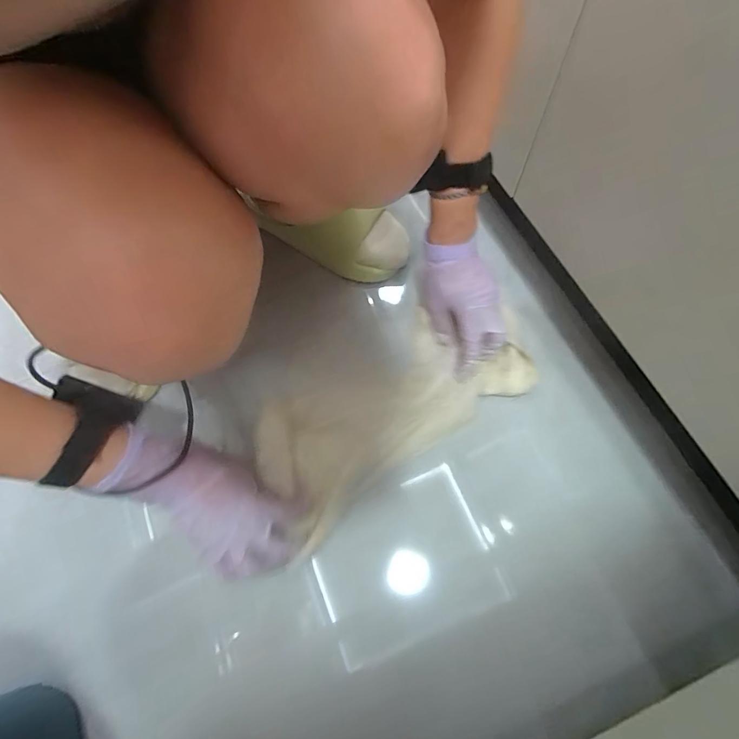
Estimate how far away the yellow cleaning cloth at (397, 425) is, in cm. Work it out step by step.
Endpoints: (274, 489), (511, 313)
True size ≈ 34.0 cm
Size in pixels = √((511 - 274)² + (489 - 313)²) = 295 px
Focal length ≈ 400 px
Distance from the camera = focal length × true size / size in pixels = 400 × 34.0 / 295 = 46.1 cm
